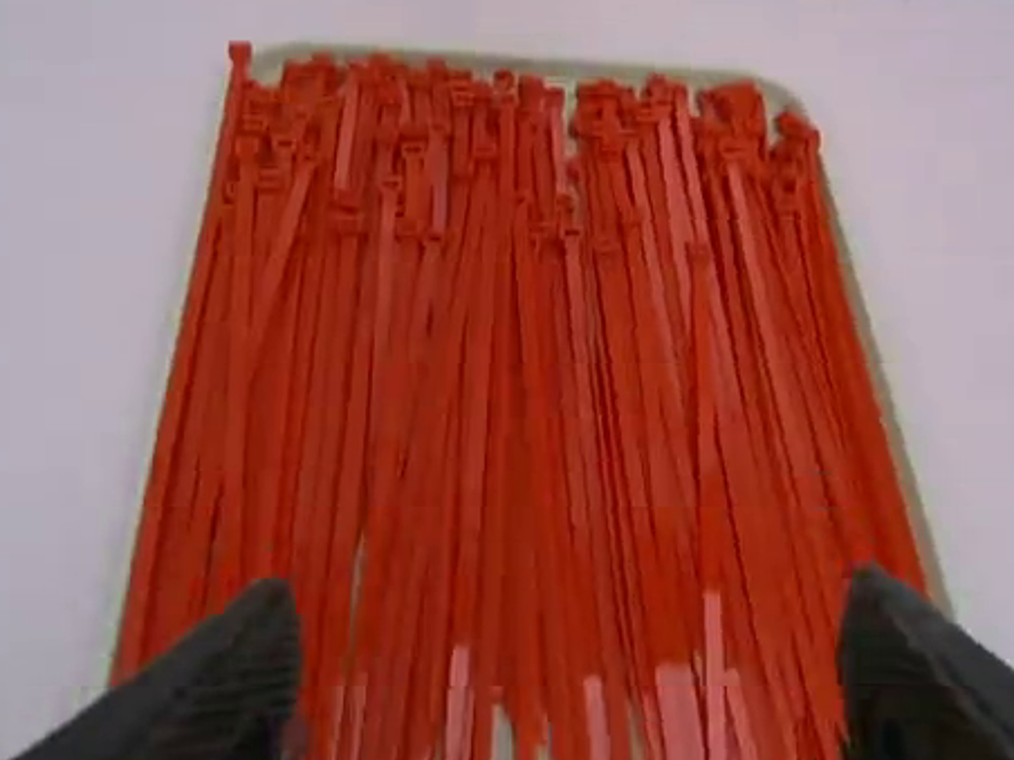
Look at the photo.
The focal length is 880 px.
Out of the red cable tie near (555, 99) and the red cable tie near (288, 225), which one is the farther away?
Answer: red cable tie near (555, 99)
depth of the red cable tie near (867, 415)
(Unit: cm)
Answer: 33.0
